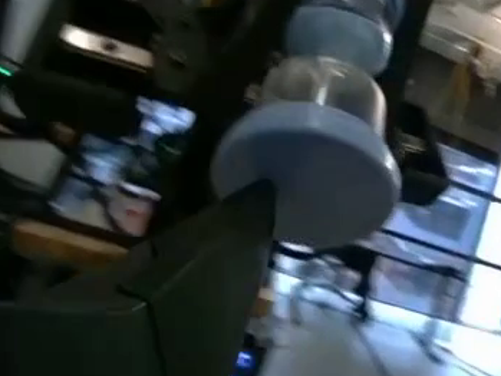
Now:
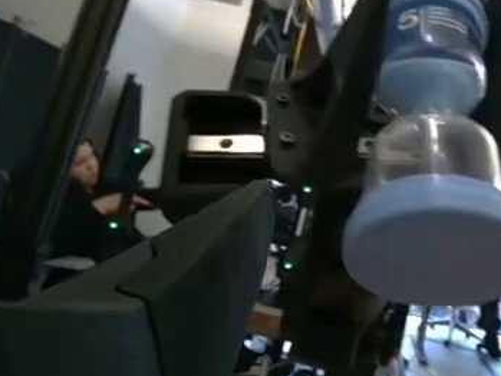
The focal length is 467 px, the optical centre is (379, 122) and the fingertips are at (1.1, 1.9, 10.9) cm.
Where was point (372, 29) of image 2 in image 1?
out of view
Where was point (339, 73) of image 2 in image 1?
[252, 5]
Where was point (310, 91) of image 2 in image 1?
[215, 21]
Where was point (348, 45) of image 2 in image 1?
out of view
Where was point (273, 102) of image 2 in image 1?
[173, 21]
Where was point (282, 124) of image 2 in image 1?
[176, 43]
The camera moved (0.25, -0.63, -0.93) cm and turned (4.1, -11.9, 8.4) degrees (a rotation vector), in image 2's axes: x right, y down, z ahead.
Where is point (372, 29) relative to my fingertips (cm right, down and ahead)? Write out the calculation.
Match in image 1: out of view, so can't triangulate
Estimated depth ~ 15.2 cm
Right of the camera = (x - centre x) * depth / focal length = (372 - 379) * 15.2 / 467 = -0.2 cm
Down from the camera = (y - centre y) * depth / focal length = (29 - 122) * 15.2 / 467 = -3.0 cm
From the fingertips = (right, down, depth) - fingertips = (-0.2, -3.0, 15.2) - (1.1, 1.9, 10.9) = (-1.3, -4.9, 4.3) cm
Would the fingertips close on that exact spot? no
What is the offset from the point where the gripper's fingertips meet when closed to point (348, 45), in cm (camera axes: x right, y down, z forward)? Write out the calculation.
Match in image 1: out of view, so can't triangulate
Estimated depth ~ 15.8 cm
Right of the camera = (x - centre x) * depth / focal length = (348 - 379) * 15.8 / 467 = -1.0 cm
Down from the camera = (y - centre y) * depth / focal length = (45 - 122) * 15.8 / 467 = -2.6 cm
From the fingertips = (right, down, depth) - fingertips = (-1.0, -2.6, 15.8) - (1.1, 1.9, 10.9) = (-2.1, -4.5, 4.9) cm
Would the fingertips close on that exact spot? no
